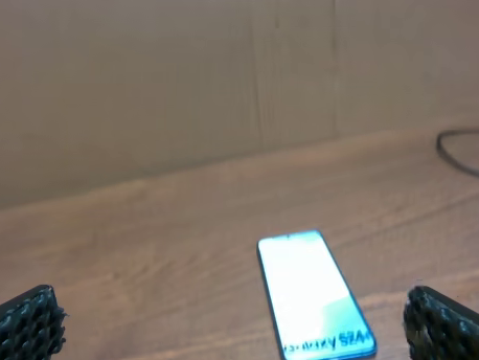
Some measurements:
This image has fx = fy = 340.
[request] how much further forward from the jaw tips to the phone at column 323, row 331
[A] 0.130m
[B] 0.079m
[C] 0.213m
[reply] [A] 0.130m
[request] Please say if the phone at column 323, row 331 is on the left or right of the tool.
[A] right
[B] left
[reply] [A] right
